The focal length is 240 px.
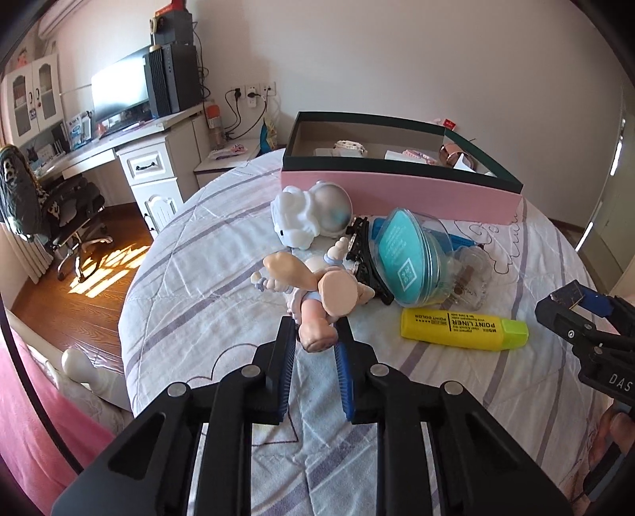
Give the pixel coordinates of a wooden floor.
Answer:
(76, 294)

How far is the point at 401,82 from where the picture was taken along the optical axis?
102.1 centimetres

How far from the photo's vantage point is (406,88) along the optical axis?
1.04 m

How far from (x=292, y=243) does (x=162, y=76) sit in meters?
1.19

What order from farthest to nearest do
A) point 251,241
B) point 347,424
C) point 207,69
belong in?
point 207,69 > point 251,241 > point 347,424

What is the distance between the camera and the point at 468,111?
1070 millimetres

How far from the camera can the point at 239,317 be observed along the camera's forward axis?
0.496 feet

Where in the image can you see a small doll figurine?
(318, 286)

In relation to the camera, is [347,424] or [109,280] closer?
[347,424]

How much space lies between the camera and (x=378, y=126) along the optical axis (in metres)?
0.37

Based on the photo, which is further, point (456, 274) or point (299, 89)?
point (299, 89)

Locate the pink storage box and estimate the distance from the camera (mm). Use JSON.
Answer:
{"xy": [397, 179], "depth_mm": 209}

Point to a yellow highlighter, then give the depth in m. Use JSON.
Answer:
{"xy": [464, 326], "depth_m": 0.131}

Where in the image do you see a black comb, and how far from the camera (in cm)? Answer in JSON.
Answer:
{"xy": [369, 266], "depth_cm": 17.1}

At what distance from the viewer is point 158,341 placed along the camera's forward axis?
134 mm

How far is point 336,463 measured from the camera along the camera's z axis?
8.8 cm

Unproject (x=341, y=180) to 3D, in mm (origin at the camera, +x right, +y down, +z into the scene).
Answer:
(27, -73, 212)

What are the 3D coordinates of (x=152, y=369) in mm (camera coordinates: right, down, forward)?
(-101, 68, 120)

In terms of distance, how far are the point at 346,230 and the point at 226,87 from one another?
1370 millimetres

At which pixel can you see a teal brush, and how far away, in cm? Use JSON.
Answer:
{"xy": [409, 262], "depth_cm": 14.4}

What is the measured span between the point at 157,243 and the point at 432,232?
241mm

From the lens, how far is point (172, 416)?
50mm

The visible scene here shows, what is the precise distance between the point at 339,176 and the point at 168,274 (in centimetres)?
17.0
